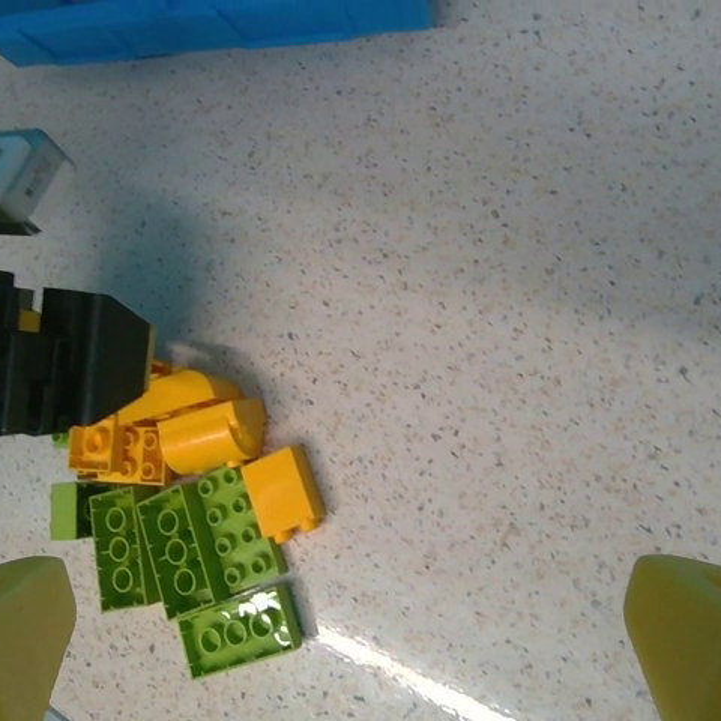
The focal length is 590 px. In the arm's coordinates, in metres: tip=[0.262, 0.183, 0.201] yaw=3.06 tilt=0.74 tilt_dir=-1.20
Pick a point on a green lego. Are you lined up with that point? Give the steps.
Green lego: pixel (244, 630)
Going straight down, the gripper lands at: (504, 517)
Offset right in the picture ≈ -0.129 m
Offset up in the picture ≈ -0.057 m
Picture right, in the arm's axes = (cos(yaw), sin(yaw)) = (cos(3.06), sin(3.06)) = (-0.997, 0.082)
Picture up, in the arm's axes = (-sin(yaw), cos(yaw)) = (-0.082, -0.997)
Move = offset right × picture right + offset up × picture up = -0.129 × (-0.997, 0.082) + (-0.057) × (-0.082, -0.997) = (0.133, 0.046) m
Target = tip + move = (0.262, 0.183) + (0.133, 0.046) = (0.395, 0.229) m
Length of the move = √(0.133² + 0.046²) = 0.141 m
Lined up (within 0.02 m)? 0.141 ≥ 0.02, so no
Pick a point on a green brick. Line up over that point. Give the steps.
Green brick: pixel (188, 571)
Going straight down, the gripper lands at: (504, 517)
Offset right in the picture ≈ -0.158 m
Offset up in the picture ≈ -0.029 m
Picture right, in the arm's axes = (cos(yaw), sin(yaw)) = (cos(3.06), sin(3.06)) = (-0.997, 0.082)
Picture up, in the arm's axes = (-sin(yaw), cos(yaw)) = (-0.082, -0.997)
Move = offset right × picture right + offset up × picture up = -0.158 × (-0.997, 0.082) + (-0.029) × (-0.082, -0.997) = (0.160, 0.016) m
Target = tip + move = (0.262, 0.183) + (0.160, 0.016) = (0.422, 0.199) m
Length of the move = √(0.160² + 0.016²) = 0.161 m
Already lined up (within 0.02 m)? 0.161 ≥ 0.02, so no
